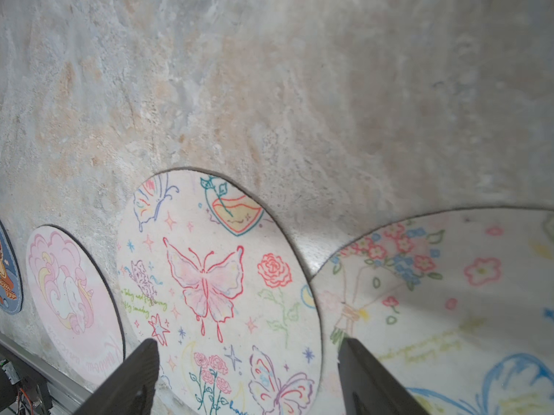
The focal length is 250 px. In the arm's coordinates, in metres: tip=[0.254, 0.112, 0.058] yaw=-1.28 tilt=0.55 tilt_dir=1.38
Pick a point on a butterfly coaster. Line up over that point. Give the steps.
Butterfly coaster: pixel (211, 280)
Where the gripper would land: (292, 286)
Error right in the image ≈ -0.056 m
Error up in the image ≈ -0.012 m (measured parallel to the ground, though from here the point appears above the landing spot)
Image right, in the arm's axes = (cos(yaw), sin(yaw)) = (cos(-1.28), sin(-1.28)) = (0.287, -0.958)
Image up, in the arm's axes = (-sin(yaw), cos(yaw)) = (0.958, 0.287)
Move = error right × image right + error up × image up = -0.056 × (0.287, -0.958) + (-0.012) × (0.958, 0.287) = (-0.028, 0.050) m
Target = tip + move = (0.254, 0.112) + (-0.028, 0.050) = (0.226, 0.162) m
Distance to move = √((-0.028)² + 0.050²) = 0.057 m
Lined up to begin with (within 0.02 m)? 0.057 ≥ 0.02, so no
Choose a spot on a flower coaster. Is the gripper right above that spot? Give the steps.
Flower coaster: pixel (478, 299)
Where the gripper would land: (292, 286)
Error right in the image ≈ 0.076 m
Error up in the image ≈ 0.016 m (measured parallel to the ground, though from here the point appears below the landing spot)
Image right, in the arm's axes = (cos(yaw), sin(yaw)) = (cos(-1.28), sin(-1.28)) = (0.287, -0.958)
Image up, in the arm's axes = (-sin(yaw), cos(yaw)) = (0.958, 0.287)
Move = error right × image right + error up × image up = 0.076 × (0.287, -0.958) + 0.016 × (0.958, 0.287) = (0.037, -0.068) m
Target = tip + move = (0.254, 0.112) + (0.037, -0.068) = (0.291, 0.044) m
Distance to move = √(0.037² + (-0.068)²) = 0.077 m
Lined up (within 0.02 m)? 0.077 ≥ 0.02, so no
